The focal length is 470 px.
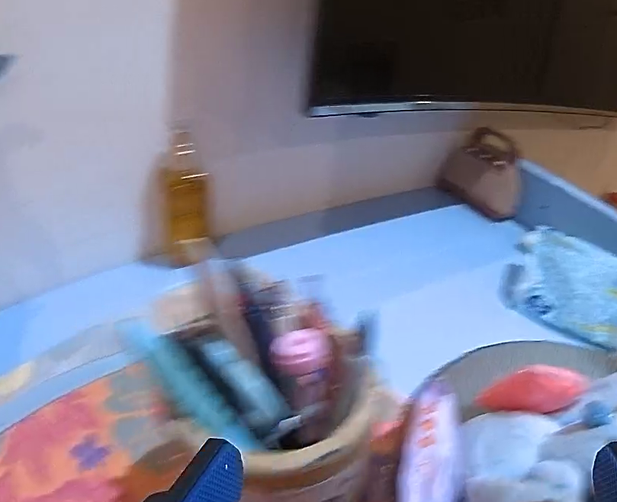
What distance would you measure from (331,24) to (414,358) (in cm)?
27.6

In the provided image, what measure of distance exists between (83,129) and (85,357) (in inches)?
7.50

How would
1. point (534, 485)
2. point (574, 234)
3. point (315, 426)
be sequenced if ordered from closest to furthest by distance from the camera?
point (534, 485) < point (315, 426) < point (574, 234)

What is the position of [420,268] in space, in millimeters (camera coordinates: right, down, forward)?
(117, 17, 480)

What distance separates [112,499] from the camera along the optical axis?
0.807ft

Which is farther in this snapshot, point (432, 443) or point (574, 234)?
point (574, 234)

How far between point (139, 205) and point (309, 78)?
0.205 meters

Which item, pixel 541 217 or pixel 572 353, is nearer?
pixel 572 353

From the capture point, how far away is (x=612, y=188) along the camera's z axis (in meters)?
0.953

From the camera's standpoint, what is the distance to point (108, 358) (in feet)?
1.131

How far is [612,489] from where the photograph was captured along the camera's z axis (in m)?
0.077

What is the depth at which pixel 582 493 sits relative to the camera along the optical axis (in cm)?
16.1

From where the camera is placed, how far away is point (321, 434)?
7.31 inches

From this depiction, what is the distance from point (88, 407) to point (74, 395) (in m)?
0.018

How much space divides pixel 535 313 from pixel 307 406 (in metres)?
0.314

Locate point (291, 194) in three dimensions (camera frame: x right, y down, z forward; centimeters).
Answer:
(-2.0, -6.4, 53.5)

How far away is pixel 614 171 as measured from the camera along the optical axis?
2.995 ft

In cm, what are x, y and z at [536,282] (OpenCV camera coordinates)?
(22.0, 2.7, 41.5)

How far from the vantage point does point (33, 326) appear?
379 mm

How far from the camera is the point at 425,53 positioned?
39.0 centimetres

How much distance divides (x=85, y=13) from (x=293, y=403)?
1.123 ft

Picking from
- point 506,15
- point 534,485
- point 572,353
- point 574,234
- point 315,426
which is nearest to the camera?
point 534,485

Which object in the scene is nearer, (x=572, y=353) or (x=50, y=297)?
(x=572, y=353)
